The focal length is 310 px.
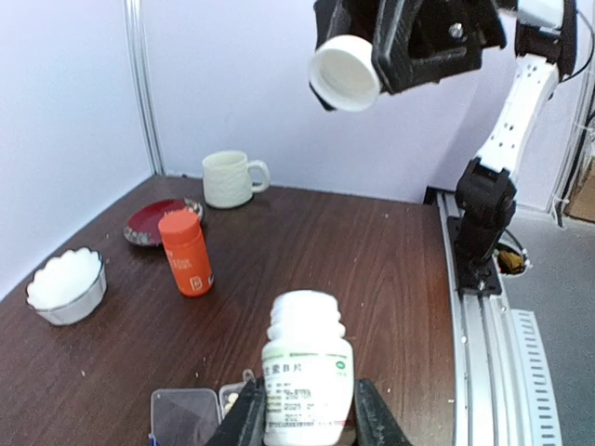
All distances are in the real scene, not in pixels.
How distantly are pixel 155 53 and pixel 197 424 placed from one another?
794 millimetres

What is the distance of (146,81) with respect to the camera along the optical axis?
2.227ft

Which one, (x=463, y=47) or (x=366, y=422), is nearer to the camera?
(x=366, y=422)

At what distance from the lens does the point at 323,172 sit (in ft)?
2.30

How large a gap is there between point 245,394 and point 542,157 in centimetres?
71.3

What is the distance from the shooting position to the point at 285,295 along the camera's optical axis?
98 millimetres

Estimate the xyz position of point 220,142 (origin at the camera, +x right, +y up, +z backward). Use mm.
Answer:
(-210, 222, -732)

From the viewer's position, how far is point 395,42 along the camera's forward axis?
8.9cm

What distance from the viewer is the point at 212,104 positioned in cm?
68.1

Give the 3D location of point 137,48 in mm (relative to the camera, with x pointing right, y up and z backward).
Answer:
(-427, 464, -619)

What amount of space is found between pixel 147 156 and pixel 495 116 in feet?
2.78

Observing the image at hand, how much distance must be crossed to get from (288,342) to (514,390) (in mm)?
327

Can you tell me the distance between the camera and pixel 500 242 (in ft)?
1.58

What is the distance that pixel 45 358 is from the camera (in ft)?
0.96

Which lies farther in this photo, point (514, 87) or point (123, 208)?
point (123, 208)

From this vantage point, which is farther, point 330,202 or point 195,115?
point 195,115

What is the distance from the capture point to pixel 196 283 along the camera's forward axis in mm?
391

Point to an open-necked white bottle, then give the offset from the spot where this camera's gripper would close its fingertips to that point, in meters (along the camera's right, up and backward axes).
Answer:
(307, 365), offset (-0.001, 0.017, 0.013)
